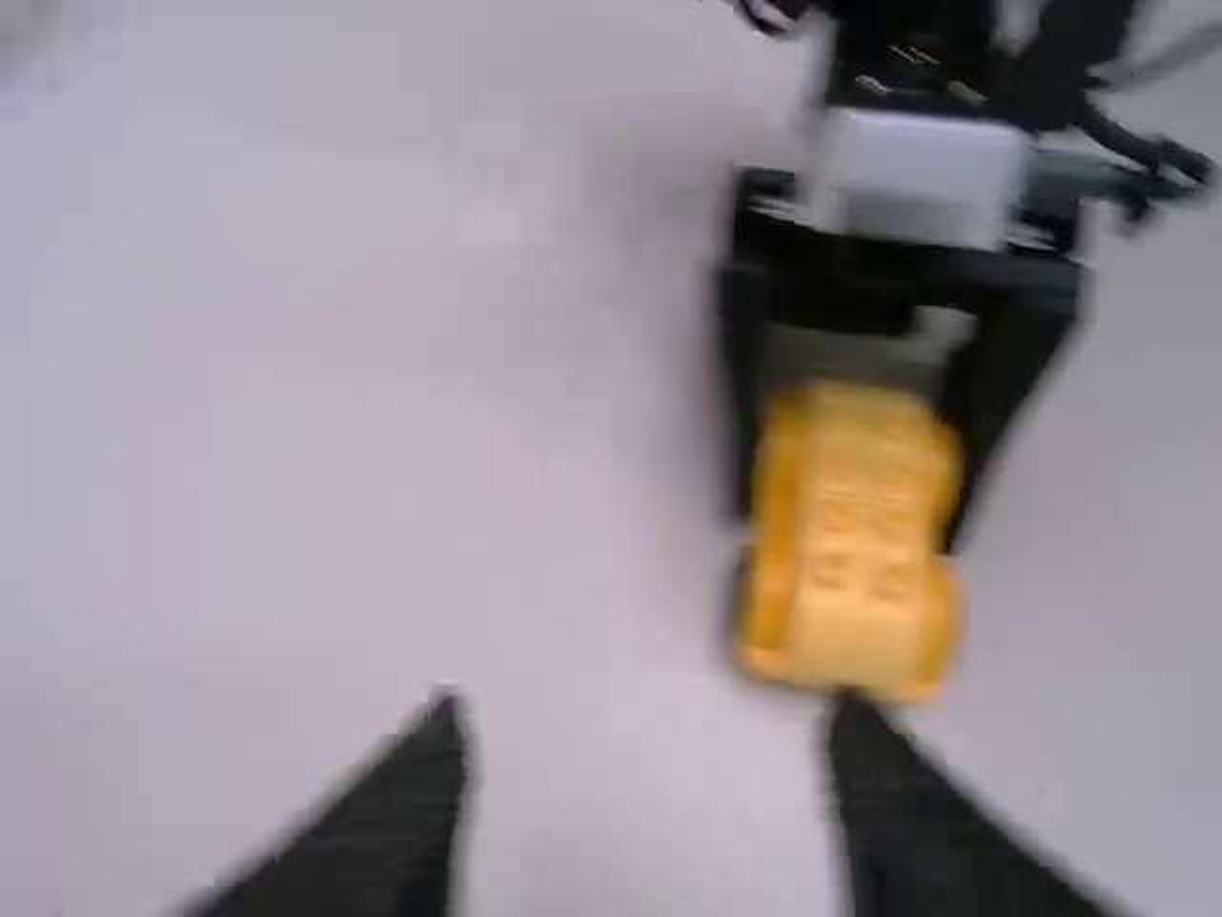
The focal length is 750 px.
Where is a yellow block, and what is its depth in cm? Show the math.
Pixel: (850, 597)
Endpoints: (756, 529), (940, 550)
Apparent span = √((940 - 756)² + (550 - 529)²) = 185 px
Physical span ≈ 5.0 cm
Depth = focal length × physical span / apparent span = 750 × 5.0 / 185 = 20.3 cm
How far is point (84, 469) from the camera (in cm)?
25.1
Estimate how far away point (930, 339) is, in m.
0.279
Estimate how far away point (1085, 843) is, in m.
0.198
